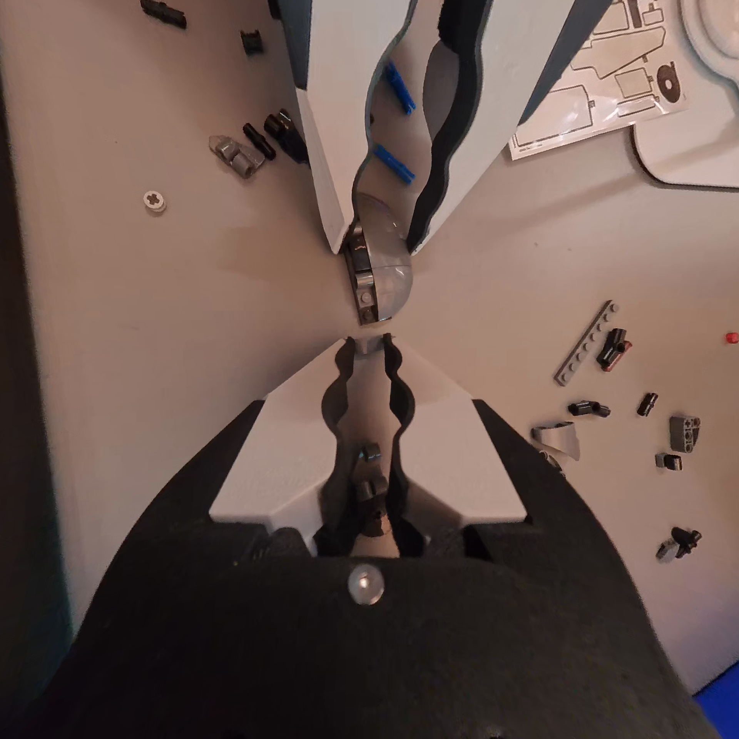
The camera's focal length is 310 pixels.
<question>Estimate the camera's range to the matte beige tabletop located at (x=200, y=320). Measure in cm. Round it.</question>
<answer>The camera is 14 cm from the matte beige tabletop located at (x=200, y=320).</answer>
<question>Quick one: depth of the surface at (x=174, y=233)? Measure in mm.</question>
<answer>Approximately 138 mm.</answer>
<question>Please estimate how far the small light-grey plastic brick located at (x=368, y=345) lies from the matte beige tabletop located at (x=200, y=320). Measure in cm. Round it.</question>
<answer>I'd say 8 cm.</answer>
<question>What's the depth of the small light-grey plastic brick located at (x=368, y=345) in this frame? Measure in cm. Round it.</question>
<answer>I'd estimate 16 cm.</answer>
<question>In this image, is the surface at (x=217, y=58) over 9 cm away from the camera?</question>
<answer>yes</answer>
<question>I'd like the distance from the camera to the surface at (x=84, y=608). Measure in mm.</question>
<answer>129 mm or so.</answer>
